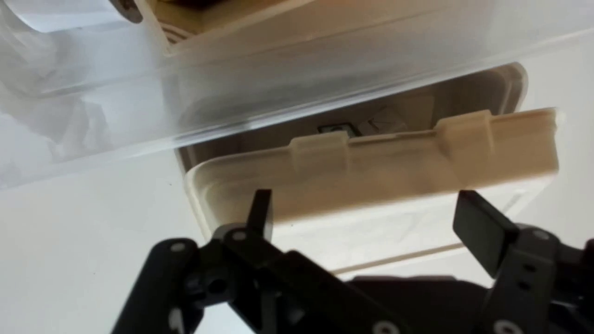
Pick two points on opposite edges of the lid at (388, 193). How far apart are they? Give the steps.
Actual span ≈ 20.4 cm
Edge pixels: (197, 221), (557, 169)
Span in pixels = √((557 − 197)² + (221 − 169)²) = 364 px
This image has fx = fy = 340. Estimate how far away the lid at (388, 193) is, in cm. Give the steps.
Distance from the camera = focal length × actual span ÷ span in pixels = 340 × 20.4 ÷ 364 = 19.1 cm
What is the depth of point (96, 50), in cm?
20.4
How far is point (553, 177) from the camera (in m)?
0.194
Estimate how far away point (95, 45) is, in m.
0.202
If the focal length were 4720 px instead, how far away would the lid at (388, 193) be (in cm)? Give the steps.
Distance from the camera = focal length × actual span ÷ span in pixels = 4720 × 20.4 ÷ 364 = 264.5 cm
